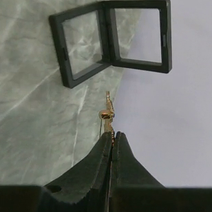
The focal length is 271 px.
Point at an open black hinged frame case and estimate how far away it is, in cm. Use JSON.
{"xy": [112, 38], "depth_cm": 28.5}
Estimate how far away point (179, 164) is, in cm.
33.4
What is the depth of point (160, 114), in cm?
35.7
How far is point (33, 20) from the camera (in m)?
0.222
